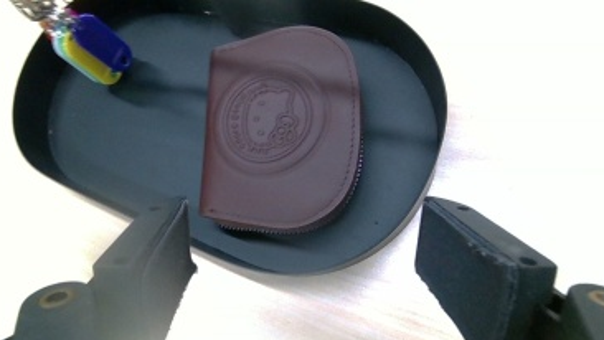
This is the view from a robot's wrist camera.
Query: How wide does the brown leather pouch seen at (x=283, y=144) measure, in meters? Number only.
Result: 0.083
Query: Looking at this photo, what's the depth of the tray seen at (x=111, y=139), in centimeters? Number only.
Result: 26.0
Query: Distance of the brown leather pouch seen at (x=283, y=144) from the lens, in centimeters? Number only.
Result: 18.3
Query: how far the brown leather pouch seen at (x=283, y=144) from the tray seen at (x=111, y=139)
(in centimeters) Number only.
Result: 14.5
